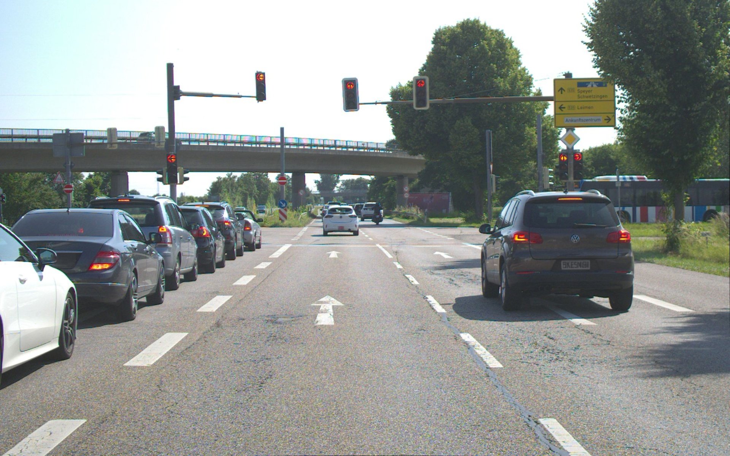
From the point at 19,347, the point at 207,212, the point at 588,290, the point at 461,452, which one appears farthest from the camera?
the point at 207,212

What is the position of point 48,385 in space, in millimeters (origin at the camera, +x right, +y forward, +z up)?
(-2584, 10713, -1329)

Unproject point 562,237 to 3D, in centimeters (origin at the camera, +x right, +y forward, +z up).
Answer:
(262, 1707, -19)

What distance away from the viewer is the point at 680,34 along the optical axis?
125ft

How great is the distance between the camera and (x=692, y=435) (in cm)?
854

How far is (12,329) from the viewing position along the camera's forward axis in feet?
32.7

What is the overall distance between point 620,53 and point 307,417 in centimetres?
3144

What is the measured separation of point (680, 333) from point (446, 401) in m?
6.11

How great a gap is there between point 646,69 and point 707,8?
2.47 metres

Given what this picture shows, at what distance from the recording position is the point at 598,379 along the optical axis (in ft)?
36.7

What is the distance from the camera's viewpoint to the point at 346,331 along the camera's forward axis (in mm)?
15179

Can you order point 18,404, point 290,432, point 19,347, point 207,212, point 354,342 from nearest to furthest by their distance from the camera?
point 290,432, point 18,404, point 19,347, point 354,342, point 207,212

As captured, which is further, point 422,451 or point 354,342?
point 354,342

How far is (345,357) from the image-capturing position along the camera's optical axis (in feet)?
41.4

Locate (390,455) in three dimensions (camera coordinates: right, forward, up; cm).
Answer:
(17, 790, -140)

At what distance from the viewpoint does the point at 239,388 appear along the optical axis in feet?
34.8

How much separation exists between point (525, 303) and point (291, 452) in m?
9.92

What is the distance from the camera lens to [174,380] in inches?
432

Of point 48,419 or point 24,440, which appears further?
point 48,419

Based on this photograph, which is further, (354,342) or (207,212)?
(207,212)

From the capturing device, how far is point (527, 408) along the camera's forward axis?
9.72 m

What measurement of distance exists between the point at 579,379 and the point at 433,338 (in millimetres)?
3494

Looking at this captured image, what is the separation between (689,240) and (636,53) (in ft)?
19.4
